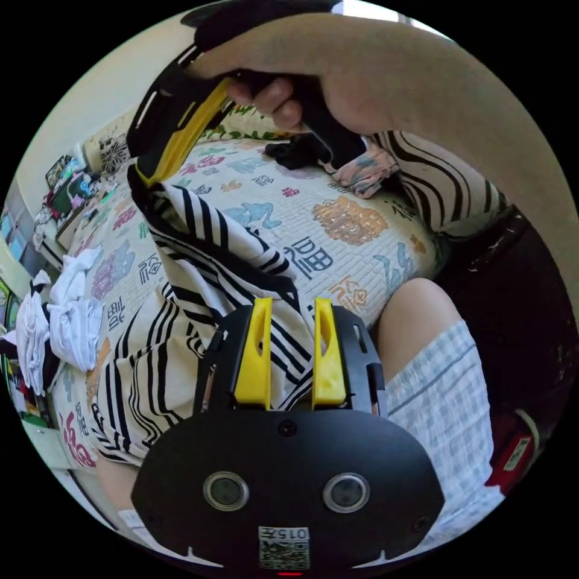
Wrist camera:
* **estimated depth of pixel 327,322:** 3.8 inches
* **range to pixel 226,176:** 16.1 inches
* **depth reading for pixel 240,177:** 15.8 inches
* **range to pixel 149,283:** 9.5 inches
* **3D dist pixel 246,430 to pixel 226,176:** 22.6 inches
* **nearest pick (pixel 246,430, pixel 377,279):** pixel 246,430
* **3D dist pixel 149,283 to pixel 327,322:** 12.6 inches
